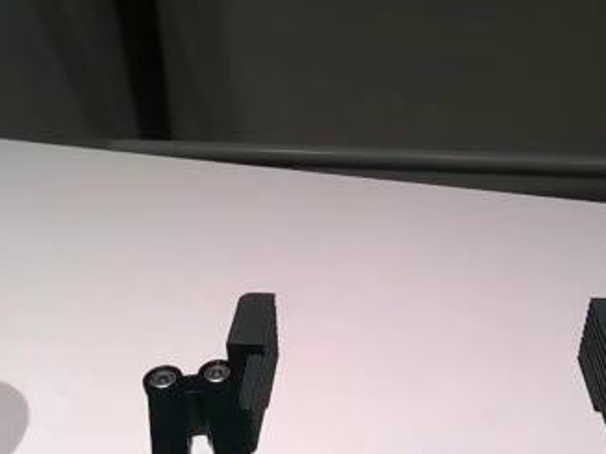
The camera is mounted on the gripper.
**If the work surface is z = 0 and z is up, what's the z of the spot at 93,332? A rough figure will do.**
approx. 0 millimeters

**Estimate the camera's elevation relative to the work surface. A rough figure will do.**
approx. 217 millimeters

